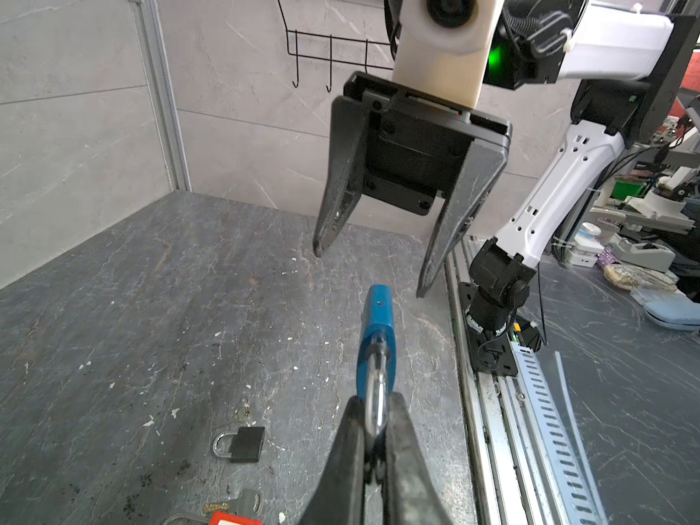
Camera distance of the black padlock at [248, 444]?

341 mm

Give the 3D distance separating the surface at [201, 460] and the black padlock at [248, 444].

47 mm

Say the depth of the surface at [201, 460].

337 mm

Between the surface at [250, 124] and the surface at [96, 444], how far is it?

642 mm

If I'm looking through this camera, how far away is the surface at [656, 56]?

288 mm

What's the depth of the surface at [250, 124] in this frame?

746 mm

